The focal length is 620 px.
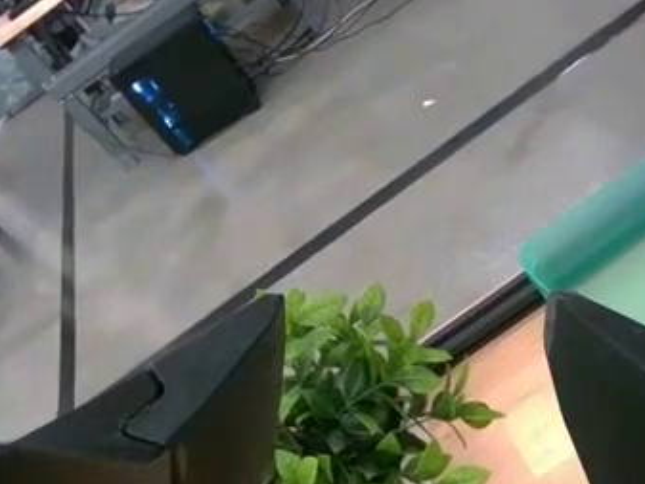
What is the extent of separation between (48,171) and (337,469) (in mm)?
3926

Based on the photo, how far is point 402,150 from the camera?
2.189 meters

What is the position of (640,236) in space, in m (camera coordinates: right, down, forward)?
(0.227, -0.004, 0.435)

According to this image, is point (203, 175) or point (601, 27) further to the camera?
point (203, 175)

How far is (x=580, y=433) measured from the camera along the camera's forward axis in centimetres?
9.2

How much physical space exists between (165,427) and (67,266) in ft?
10.002

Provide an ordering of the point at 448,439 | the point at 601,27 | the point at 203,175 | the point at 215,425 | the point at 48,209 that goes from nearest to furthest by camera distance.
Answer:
the point at 215,425
the point at 448,439
the point at 601,27
the point at 203,175
the point at 48,209

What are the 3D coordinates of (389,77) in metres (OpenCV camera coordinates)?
(0.281, -0.689, 2.552)

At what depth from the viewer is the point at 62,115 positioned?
4421mm

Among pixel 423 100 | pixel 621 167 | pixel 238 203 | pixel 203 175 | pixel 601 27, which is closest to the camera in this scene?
pixel 621 167

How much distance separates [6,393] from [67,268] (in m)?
0.622

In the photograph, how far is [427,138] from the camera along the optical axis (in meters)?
2.151

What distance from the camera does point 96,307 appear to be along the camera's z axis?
2529mm

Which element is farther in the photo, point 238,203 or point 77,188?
point 77,188

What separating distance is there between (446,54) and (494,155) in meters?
0.719

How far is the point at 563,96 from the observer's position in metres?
1.934

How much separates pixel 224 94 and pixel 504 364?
2.677m

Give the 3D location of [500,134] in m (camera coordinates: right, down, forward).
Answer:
(0.577, -0.348, 1.976)

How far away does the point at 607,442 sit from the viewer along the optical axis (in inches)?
3.31

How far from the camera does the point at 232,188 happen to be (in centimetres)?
261.2

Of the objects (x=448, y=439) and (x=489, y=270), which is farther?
(x=489, y=270)

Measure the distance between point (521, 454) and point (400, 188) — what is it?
5.584ft

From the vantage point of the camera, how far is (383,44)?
9.053 feet
